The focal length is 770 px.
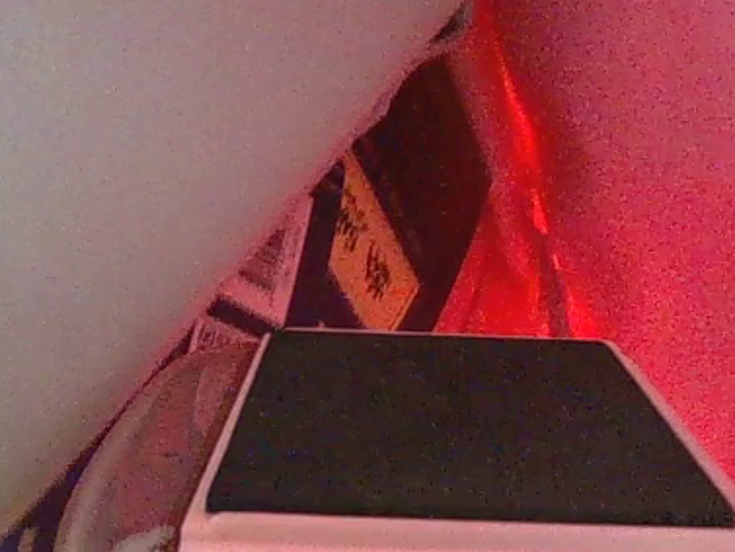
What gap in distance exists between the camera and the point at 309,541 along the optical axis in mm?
58

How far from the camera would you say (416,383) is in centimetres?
8.4

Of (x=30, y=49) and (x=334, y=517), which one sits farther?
(x=30, y=49)

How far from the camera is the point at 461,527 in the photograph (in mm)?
60

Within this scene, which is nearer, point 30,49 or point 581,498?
point 581,498

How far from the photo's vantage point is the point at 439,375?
0.087 meters

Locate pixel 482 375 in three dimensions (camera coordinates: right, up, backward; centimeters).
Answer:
(1.3, -1.1, -8.7)

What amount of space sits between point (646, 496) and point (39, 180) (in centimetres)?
7.9

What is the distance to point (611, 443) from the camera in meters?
0.072

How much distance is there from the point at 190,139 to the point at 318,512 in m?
0.070

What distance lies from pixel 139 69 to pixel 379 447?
0.065m

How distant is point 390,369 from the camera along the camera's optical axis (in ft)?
0.287

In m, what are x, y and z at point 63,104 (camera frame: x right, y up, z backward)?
(-0.038, 0.021, -0.099)

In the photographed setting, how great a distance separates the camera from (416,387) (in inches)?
3.29

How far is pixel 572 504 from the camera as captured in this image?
6.3cm
